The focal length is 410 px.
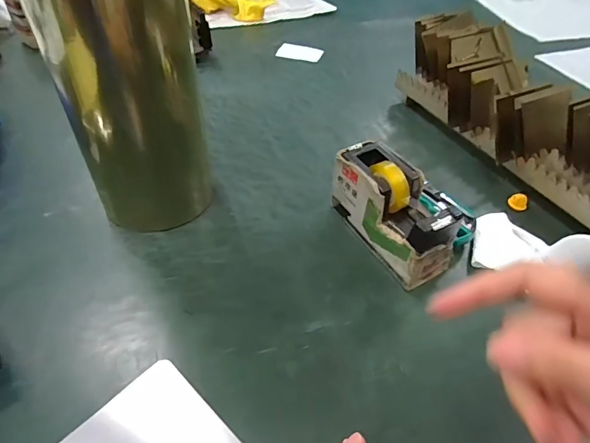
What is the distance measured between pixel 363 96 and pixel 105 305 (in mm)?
477

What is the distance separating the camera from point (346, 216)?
44.9cm

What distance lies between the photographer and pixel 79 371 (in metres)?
0.32

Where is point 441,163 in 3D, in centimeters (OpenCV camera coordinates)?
(19.7, -7.8, 54.7)

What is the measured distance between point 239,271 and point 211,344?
78mm

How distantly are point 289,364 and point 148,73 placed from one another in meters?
0.27

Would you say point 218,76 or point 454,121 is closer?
point 454,121

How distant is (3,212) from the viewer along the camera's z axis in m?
0.45

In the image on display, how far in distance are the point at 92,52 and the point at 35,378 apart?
10.05 inches

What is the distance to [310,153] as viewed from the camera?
1.754ft

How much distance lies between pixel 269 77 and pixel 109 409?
1964 mm

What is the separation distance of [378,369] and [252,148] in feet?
1.07

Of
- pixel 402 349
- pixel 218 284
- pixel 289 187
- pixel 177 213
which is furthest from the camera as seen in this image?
pixel 289 187

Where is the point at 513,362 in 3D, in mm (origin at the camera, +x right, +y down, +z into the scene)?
(97, 62, 180)

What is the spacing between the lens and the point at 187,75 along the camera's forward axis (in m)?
0.37

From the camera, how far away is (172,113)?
14.86 inches

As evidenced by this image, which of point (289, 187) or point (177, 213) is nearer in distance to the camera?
point (177, 213)

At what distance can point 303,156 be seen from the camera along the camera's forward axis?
53.1 centimetres

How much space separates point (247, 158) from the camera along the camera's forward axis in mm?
528

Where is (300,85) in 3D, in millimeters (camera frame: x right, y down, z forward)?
(9, -223, 668)

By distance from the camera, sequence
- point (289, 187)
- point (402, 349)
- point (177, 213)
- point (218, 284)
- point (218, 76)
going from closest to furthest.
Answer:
point (402, 349) → point (218, 284) → point (177, 213) → point (289, 187) → point (218, 76)

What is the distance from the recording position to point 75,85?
0.33 metres

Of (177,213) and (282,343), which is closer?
(282,343)
